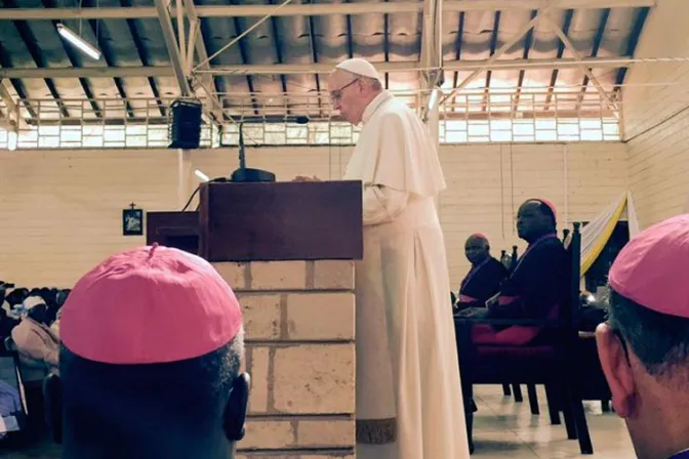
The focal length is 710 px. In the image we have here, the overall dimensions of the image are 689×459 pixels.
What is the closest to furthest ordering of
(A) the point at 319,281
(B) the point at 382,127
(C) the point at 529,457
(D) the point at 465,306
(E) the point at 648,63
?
(A) the point at 319,281, (B) the point at 382,127, (C) the point at 529,457, (D) the point at 465,306, (E) the point at 648,63

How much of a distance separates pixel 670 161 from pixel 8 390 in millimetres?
7865

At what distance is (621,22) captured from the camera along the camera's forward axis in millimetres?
9750

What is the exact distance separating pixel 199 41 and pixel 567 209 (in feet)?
18.6

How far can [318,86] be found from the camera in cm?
1075

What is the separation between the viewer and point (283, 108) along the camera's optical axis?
11039 millimetres

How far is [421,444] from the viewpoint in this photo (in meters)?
2.03

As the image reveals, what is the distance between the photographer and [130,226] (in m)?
10.6

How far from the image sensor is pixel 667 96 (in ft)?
28.7

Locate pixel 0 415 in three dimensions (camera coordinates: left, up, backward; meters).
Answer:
(1.65, -0.89, -3.42)

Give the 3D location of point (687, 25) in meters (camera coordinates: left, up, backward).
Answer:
(-3.99, 2.38, -8.29)

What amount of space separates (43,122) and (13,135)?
476 millimetres

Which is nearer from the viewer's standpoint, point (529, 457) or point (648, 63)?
point (529, 457)

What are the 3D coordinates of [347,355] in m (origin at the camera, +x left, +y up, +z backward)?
(-0.01, -0.31, -1.79)

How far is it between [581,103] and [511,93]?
1.17 metres

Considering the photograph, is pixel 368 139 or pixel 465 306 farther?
pixel 465 306

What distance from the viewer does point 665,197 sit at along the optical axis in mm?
8844

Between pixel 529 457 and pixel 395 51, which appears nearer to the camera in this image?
pixel 529 457

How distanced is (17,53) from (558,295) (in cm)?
935

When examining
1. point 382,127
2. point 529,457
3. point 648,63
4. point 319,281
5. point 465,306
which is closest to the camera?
point 319,281

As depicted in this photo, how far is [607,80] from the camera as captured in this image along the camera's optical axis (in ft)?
34.1

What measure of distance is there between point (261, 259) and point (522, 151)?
913 cm

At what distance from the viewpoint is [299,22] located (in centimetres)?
984
